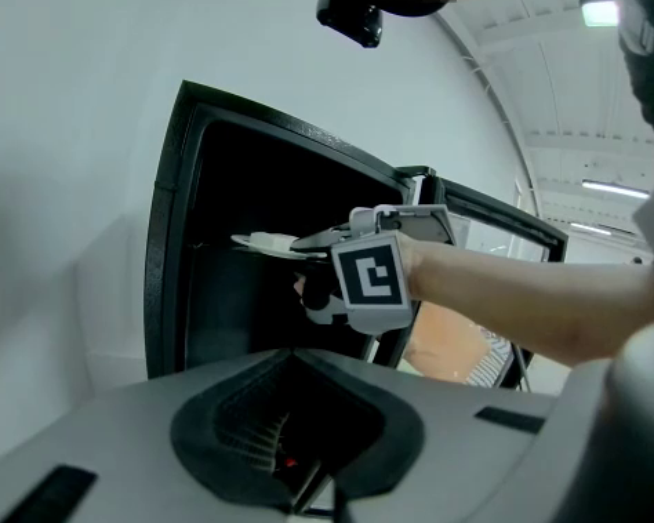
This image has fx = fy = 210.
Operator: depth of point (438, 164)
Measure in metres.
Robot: 1.146
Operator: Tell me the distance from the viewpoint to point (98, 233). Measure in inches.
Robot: 16.7
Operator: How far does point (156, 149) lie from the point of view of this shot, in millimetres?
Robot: 464
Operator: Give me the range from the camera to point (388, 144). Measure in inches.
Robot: 36.2
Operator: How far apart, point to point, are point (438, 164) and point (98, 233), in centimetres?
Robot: 165.5
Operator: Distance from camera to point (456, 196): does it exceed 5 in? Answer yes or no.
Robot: yes
